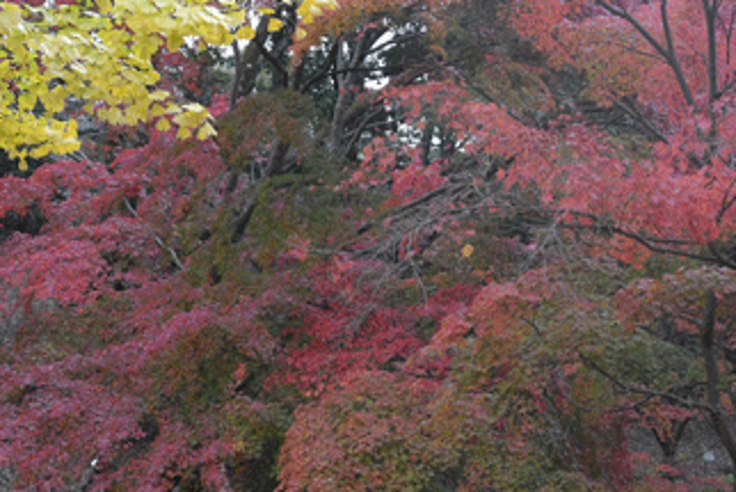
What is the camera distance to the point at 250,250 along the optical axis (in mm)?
8654

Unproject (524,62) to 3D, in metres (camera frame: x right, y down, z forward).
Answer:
(1.47, -1.70, 9.52)

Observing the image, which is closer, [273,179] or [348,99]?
[273,179]

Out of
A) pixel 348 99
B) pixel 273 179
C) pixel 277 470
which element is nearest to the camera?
pixel 277 470

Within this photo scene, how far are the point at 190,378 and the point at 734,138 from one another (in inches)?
167

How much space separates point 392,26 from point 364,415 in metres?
5.22

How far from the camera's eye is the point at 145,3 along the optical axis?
398 cm

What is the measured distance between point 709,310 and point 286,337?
3433mm

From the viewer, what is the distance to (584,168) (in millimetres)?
5834

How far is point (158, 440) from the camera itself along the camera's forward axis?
7.65 metres

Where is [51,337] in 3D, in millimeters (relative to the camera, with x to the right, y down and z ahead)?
(-3007, 872, 9232)

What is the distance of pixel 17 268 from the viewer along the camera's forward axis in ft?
27.3

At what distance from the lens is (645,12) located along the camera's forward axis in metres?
8.02

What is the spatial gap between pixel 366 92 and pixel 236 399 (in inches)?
169

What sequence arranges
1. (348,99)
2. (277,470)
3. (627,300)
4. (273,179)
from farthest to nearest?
1. (348,99)
2. (273,179)
3. (277,470)
4. (627,300)

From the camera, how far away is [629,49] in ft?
25.1

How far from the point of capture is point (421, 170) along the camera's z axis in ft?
25.3

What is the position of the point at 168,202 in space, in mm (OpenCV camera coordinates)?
(-1920, -403, 9468)

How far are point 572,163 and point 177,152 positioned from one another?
4305 millimetres

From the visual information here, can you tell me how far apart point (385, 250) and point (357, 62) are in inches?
140

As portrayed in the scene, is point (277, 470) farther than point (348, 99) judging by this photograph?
No

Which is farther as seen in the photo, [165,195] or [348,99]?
[348,99]

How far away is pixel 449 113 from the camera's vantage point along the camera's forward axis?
26.1 ft
